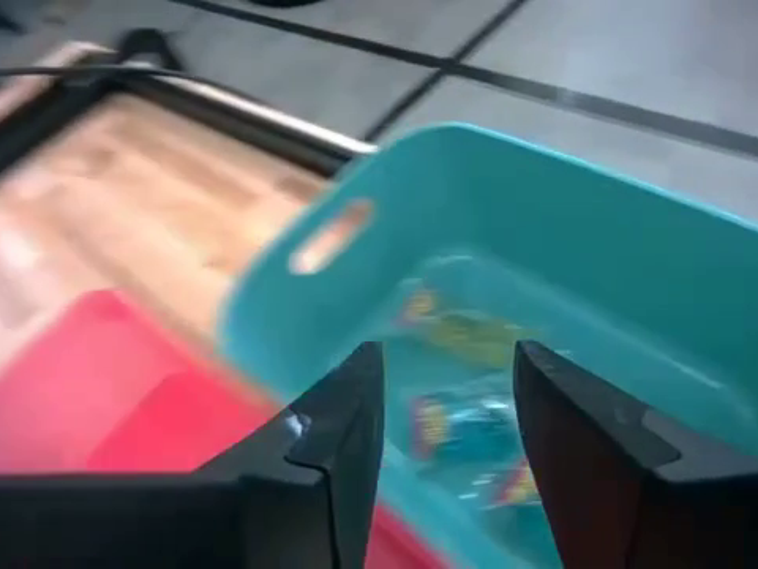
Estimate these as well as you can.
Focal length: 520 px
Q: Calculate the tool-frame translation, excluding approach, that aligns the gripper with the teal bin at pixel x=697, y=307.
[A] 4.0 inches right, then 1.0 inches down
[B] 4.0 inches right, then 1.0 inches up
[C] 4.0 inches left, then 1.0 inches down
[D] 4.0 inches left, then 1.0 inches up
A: A
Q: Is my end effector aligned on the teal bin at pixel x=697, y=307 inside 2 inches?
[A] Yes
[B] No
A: B
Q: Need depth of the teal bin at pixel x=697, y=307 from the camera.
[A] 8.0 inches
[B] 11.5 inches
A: A
